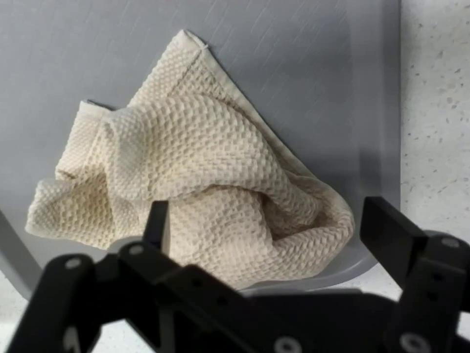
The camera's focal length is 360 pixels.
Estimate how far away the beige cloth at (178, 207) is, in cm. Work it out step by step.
Physical size ~ 15.1 cm
Opposite edges: (84, 102), (248, 285)
Size in pixels = sqrt((248 - 84)**2 + (285 - 102)**2) = 246 px
Distance = focal length * physical size / size in pixels = 360 * 15.1 / 246 = 22.1 cm
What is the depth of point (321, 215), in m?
0.243
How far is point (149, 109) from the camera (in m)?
0.198
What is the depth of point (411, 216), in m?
0.268
